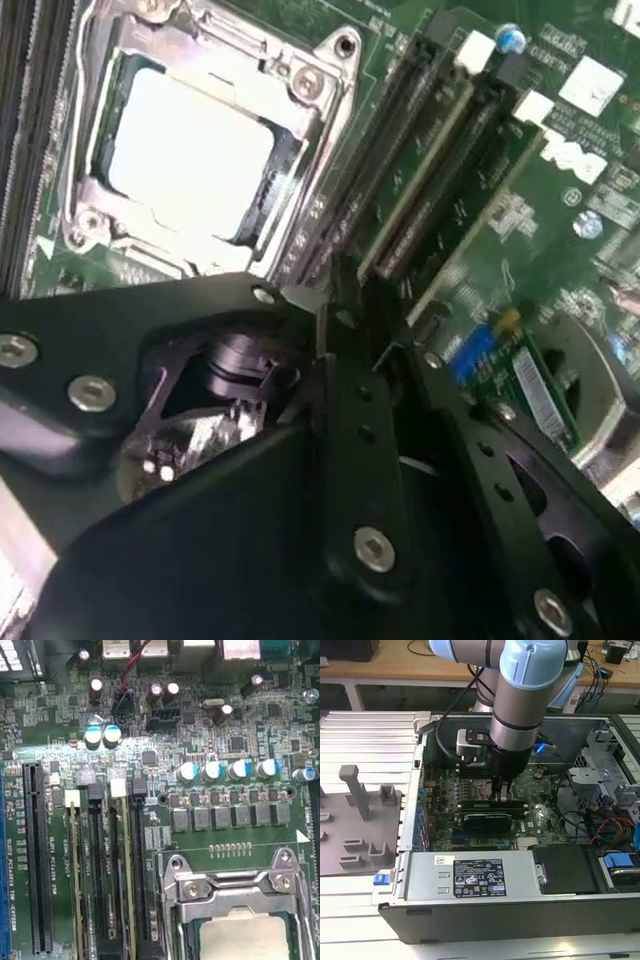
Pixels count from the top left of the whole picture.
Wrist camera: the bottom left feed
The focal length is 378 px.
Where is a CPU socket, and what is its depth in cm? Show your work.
Pixel: (244, 944)
Edges: (165, 937), (313, 928)
Apparent size = sqrt((313 - 165)**2 + (937 - 928)**2) = 148 px
Physical size ~ 7.3 cm
Depth = focal length * physical size / apparent size = 378 * 7.3 / 148 = 18.6 cm
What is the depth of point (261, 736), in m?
0.193
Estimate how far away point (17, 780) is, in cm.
18.6
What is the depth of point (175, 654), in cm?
17.8
